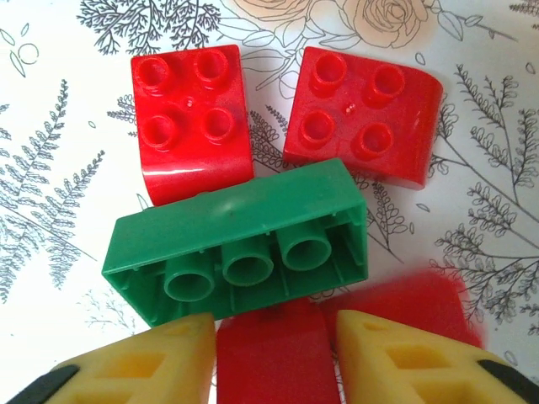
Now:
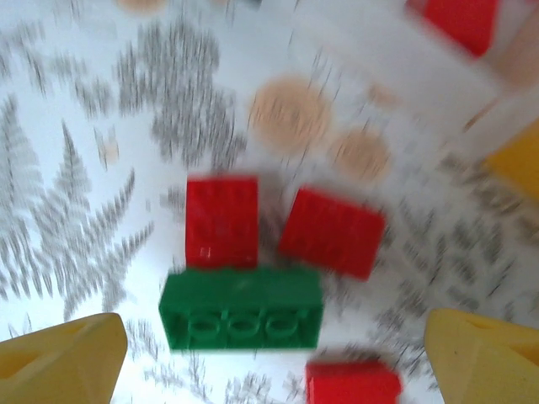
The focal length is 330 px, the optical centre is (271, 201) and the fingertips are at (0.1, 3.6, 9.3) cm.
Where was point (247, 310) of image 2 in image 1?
[248, 241]
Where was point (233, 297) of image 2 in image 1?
[223, 226]
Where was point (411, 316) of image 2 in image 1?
[491, 233]
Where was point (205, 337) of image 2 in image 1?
[196, 296]
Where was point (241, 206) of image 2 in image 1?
[215, 87]
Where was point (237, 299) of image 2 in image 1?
[229, 227]
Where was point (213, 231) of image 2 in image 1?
[178, 136]
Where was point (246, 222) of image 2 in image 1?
[227, 114]
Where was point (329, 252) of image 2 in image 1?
[361, 145]
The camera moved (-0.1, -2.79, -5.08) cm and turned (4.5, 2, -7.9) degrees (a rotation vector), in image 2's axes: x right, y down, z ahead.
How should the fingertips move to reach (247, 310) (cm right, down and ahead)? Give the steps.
In image 1: (248, 241)
Lens distortion: small
Without the rotation = (248, 241) rotated by (-4.5, -2, 7.9) degrees = (229, 263)
Parallax in y = 263 - 310 = -47 px
Pixels from centre = 263 - 201 = 62 px
Depth = (focal length × move down - pixels from centre × move ahead) / parallax = (330 × (-2.79) - 62 × (-5.08)) / (-47) = (-920.7 - (-314.96)) / (-47) = -605.74 / (-47) = 12.9 cm
Right of the camera = (x - centre x) × depth / focal length = (247 - 271) × 12.9 / 330 = -0.9 cm
Down from the camera = (y - centre y) × depth / focal length = (310 - 201) × 12.9 / 330 = 4.3 cm
Offset = (right, down, depth) - fingertips = (-0.9, 4.3, 12.9) - (0.1, 3.6, 9.3) = (-1.0, 0.7, 3.6) cm
Between the fingers? no
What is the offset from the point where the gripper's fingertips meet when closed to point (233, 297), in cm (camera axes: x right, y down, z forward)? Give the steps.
In image 1: (223, 226)
Lens distortion: small
Without the rotation = (223, 226) rotated by (-4.5, -2, 7.9) degrees = (206, 245)
Parallax in y = 245 - 297 = -52 px
Pixels from centre = 245 - 201 = 44 px
Depth = (focal length × move down - pixels from centre × move ahead) / parallax = (330 × (-2.79) - 44 × (-5.08)) / (-52) = (-920.7 - (-223.52)) / (-52) = -697.18 / (-52) = 13.4 cm
Right of the camera = (x - centre x) × depth / focal length = (233 - 271) × 13.4 / 330 = -1.5 cm
Down from the camera = (y - centre y) × depth / focal length = (297 - 201) × 13.4 / 330 = 3.9 cm
Offset = (right, down, depth) - fingertips = (-1.5, 3.9, 13.4) - (0.1, 3.6, 9.3) = (-1.6, 0.3, 4.1) cm
Between the fingers? no
